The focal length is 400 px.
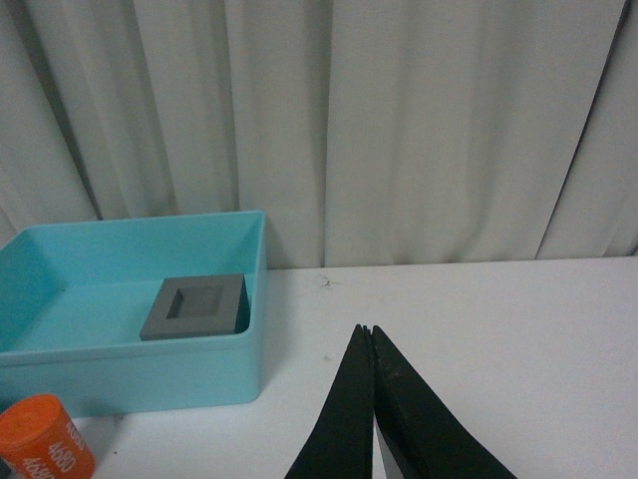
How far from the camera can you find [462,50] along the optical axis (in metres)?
0.429

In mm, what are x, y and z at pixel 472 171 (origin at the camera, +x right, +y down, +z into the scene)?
(197, -95, 512)

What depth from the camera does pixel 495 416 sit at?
1.246 feet

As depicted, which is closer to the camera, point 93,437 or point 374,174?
point 93,437

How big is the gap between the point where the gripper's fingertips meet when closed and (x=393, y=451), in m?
0.031

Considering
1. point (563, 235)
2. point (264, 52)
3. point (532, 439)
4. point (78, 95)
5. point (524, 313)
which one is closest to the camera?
point (532, 439)

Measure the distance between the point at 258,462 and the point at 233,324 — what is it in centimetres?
12.2

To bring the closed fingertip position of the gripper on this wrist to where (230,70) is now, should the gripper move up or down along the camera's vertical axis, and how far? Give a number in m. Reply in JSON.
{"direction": "up", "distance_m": 0.209}

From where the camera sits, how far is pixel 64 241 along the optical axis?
0.530 m

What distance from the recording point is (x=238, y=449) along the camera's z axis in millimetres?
356

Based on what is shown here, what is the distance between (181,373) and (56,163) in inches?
12.64

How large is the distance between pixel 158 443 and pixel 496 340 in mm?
376

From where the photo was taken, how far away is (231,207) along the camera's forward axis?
0.536 metres

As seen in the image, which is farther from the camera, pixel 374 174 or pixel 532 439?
pixel 374 174

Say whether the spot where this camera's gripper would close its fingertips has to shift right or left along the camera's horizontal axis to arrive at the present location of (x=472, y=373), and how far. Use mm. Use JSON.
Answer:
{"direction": "right", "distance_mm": 155}

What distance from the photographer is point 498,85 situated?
0.451 meters

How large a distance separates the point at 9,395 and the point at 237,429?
0.680 ft

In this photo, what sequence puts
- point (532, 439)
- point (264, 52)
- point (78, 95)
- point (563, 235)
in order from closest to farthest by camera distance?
1. point (532, 439)
2. point (264, 52)
3. point (78, 95)
4. point (563, 235)

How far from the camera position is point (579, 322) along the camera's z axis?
482 millimetres

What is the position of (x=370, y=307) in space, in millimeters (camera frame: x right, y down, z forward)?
(65, 82, 512)

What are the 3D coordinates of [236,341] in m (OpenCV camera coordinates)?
(-0.071, 0.083, 0.338)

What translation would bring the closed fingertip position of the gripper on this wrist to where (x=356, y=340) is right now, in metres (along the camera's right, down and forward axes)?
(0.001, 0.000, -0.009)

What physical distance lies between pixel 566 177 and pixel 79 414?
62.6cm

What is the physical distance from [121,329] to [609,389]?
0.550 m

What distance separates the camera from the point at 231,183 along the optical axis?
515mm

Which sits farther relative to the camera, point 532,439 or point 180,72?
point 180,72

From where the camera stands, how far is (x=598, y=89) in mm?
446
